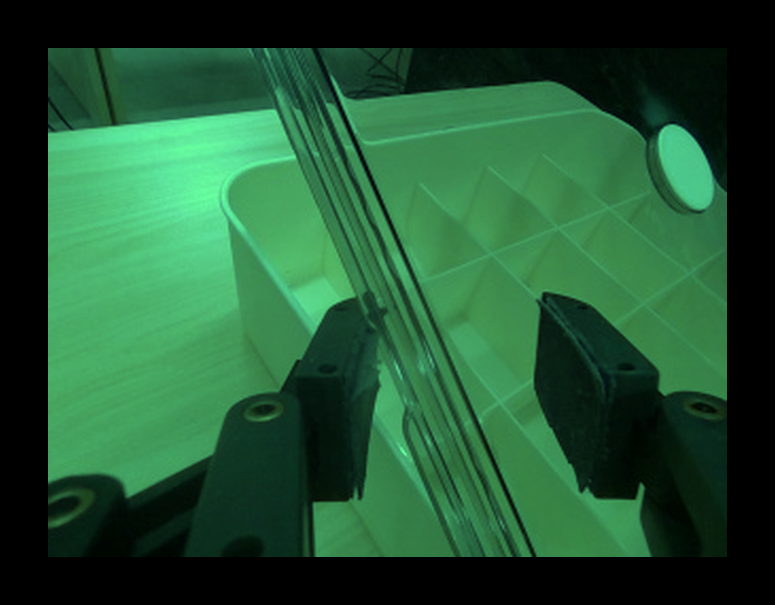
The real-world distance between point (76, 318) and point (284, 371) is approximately 0.103 meters.
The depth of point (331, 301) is 0.251 meters.
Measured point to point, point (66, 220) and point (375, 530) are 0.224 meters apart.
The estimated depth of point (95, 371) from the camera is 0.203 meters.
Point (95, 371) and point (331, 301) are 0.110 meters apart.
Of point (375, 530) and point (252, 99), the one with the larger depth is point (252, 99).
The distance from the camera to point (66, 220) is 0.251 meters.
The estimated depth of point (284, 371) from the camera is 0.196 meters.
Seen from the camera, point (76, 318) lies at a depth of 0.217 meters.
